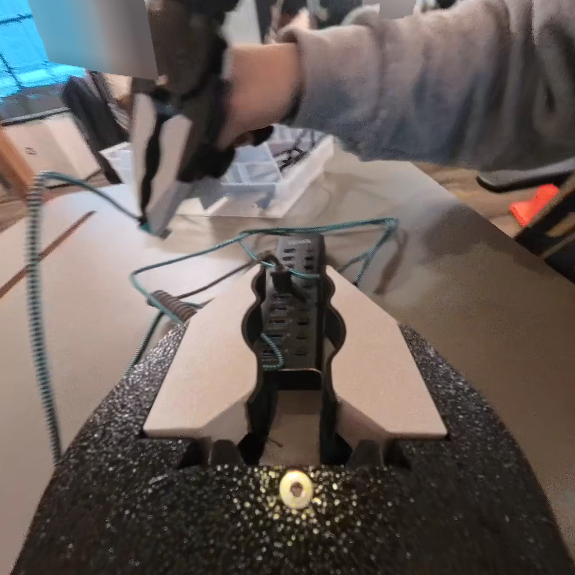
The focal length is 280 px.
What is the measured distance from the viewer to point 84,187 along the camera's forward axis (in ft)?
1.116

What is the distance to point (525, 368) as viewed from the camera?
0.171 m

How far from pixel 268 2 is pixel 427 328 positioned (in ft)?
16.296

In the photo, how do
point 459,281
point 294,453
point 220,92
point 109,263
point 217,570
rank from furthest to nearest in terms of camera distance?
point 109,263, point 459,281, point 220,92, point 294,453, point 217,570

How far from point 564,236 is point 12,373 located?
478mm

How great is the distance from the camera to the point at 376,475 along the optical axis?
5.0 cm

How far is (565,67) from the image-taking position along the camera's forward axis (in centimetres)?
22.0

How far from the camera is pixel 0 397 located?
22.7 centimetres

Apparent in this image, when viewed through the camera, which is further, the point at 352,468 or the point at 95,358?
the point at 95,358

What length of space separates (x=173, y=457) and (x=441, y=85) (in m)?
0.311

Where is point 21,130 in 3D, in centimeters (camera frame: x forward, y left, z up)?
(343.3, 313.1, 183.3)

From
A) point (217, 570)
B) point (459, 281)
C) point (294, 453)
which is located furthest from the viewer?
point (459, 281)

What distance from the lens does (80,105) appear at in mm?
1706

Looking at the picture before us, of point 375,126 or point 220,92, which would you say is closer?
point 220,92

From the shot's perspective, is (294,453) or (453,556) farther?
(294,453)

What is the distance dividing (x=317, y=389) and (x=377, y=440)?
12.6cm

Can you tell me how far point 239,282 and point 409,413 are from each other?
0.078 m

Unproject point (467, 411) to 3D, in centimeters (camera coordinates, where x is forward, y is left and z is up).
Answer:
(6.5, -4.3, -3.0)

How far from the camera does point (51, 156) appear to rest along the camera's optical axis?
3.595 m

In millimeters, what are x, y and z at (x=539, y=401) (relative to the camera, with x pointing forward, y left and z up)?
(155, -144, -66)

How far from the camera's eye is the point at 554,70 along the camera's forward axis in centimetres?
22.3

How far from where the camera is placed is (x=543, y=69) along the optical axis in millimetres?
228

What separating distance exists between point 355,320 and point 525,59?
290mm
